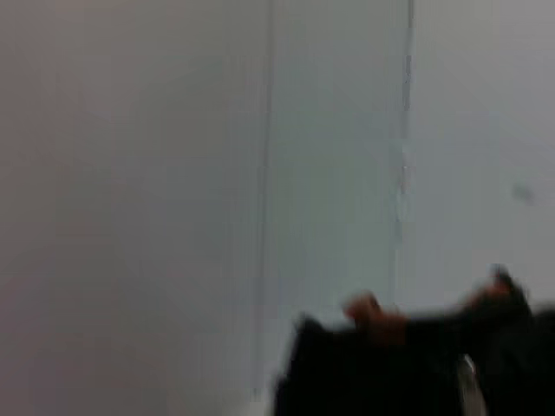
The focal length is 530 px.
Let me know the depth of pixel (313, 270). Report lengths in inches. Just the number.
26.4
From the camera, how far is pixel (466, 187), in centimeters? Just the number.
81.3
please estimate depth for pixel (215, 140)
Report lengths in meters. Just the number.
0.514
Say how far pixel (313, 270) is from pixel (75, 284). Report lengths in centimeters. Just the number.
33.0
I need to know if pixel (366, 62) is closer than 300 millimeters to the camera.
no
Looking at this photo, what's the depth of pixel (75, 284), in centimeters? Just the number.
41.2
